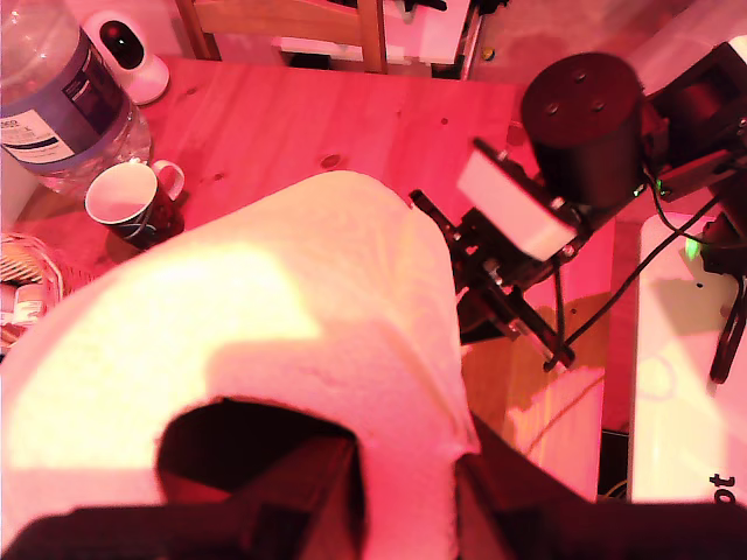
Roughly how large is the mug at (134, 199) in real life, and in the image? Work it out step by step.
Real span ~ 9.8 cm
Edge pixels: (134, 159), (134, 245)
Span in pixels = 245 - 159 = 86 px
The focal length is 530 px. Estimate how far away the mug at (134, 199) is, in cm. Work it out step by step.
Distance from the camera = focal length * real span / span in pixels = 530 * 9.8 / 86 = 60.4 cm
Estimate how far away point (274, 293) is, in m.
0.087
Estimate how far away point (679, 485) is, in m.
0.455
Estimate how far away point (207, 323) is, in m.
0.088
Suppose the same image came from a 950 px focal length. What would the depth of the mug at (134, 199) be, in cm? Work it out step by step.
Distance from the camera = focal length * real span / span in pixels = 950 * 9.8 / 86 = 108.3 cm
